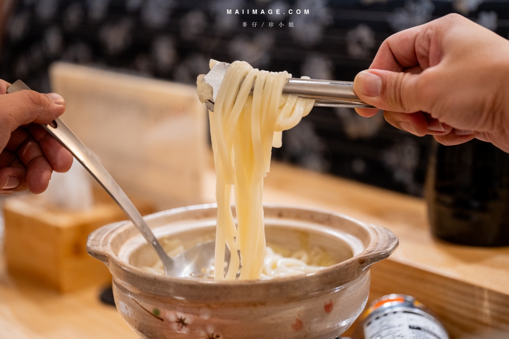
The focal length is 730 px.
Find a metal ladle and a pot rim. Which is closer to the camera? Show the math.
Metal ladle: at (112, 188), depth ≈ 52.7 cm
Pot rim: at (242, 287), depth ≈ 42.0 cm
Depths: 42.0 < 52.7
Answer: pot rim
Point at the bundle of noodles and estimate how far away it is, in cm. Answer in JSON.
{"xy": [247, 158], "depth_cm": 52.3}
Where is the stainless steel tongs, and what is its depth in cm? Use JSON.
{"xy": [298, 87], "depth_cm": 49.5}
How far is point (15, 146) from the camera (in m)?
0.595
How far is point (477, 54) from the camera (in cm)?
44.3
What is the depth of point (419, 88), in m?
0.455
